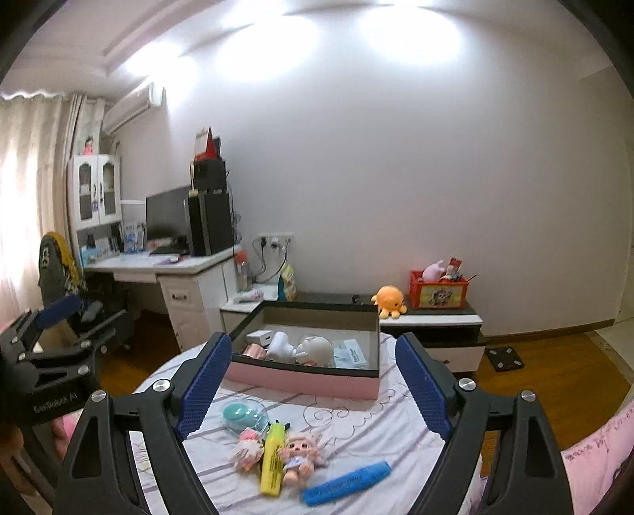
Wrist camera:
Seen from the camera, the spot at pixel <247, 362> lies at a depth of 36.5 cm.
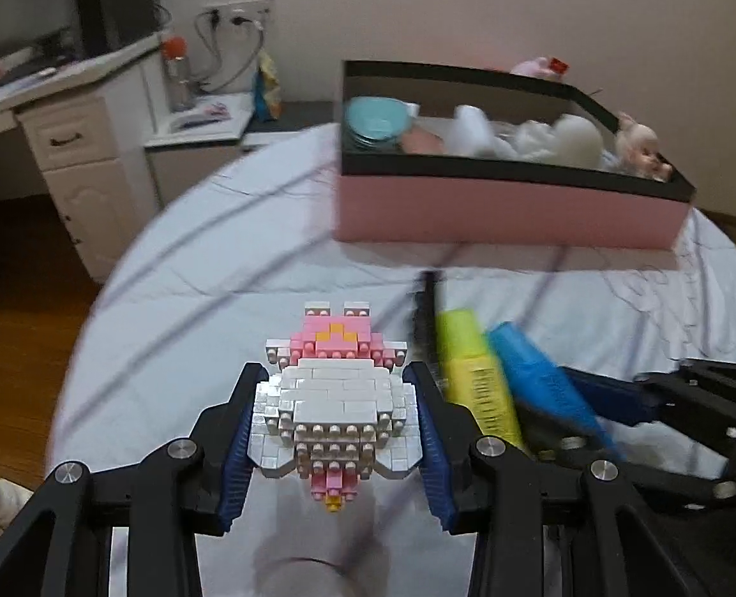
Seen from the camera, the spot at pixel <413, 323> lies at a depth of 19.4 cm.
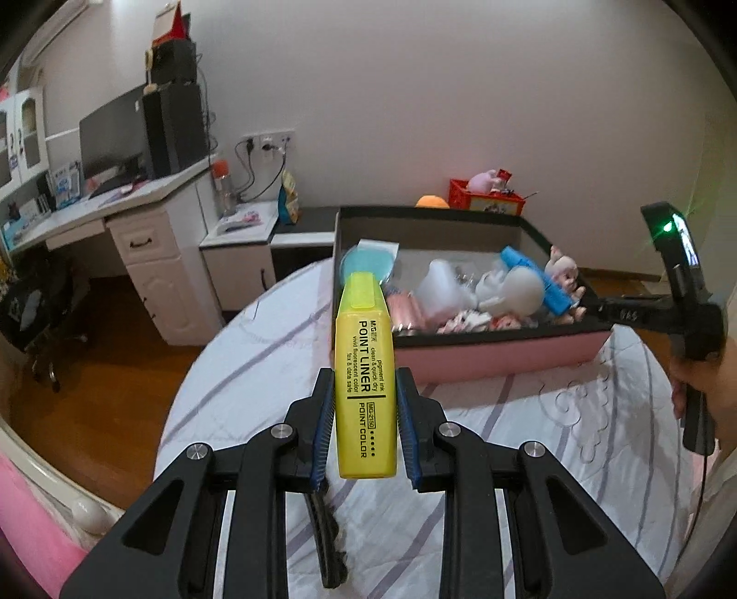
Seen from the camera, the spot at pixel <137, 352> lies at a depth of 107.5 cm.
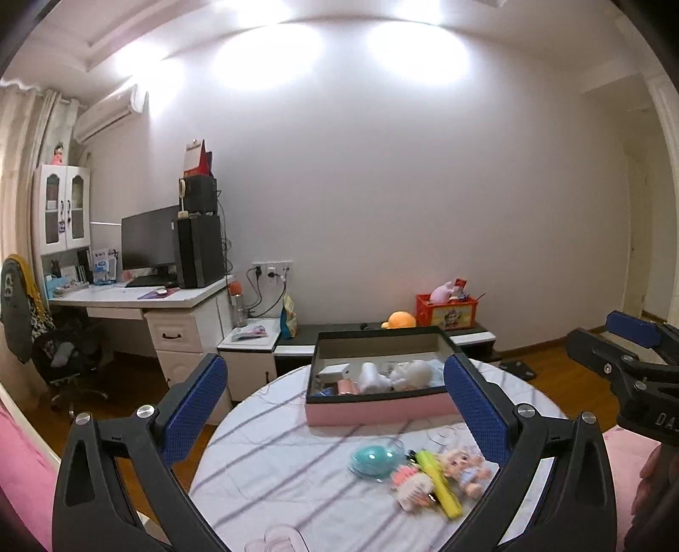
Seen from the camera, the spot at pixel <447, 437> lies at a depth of 29.5 cm.
